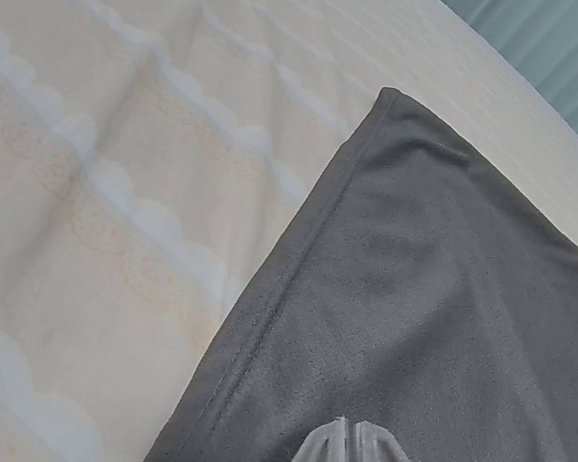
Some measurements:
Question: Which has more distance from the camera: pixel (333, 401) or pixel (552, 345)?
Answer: pixel (552, 345)

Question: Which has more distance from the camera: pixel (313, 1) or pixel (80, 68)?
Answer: pixel (313, 1)

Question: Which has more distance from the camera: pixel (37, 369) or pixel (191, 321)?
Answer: pixel (191, 321)

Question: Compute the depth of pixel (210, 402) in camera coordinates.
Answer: ~4.6 inches

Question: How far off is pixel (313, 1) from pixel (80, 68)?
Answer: ~11.9 inches

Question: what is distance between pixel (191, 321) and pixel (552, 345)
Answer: ~8.5 inches

